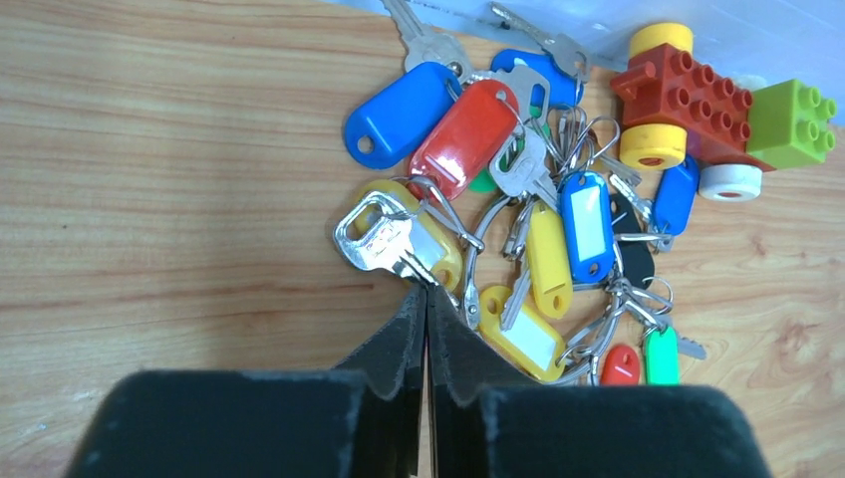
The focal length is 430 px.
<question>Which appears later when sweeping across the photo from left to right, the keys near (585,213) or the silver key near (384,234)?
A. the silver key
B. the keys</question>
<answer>B</answer>
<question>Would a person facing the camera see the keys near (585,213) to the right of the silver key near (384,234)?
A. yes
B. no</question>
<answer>B</answer>
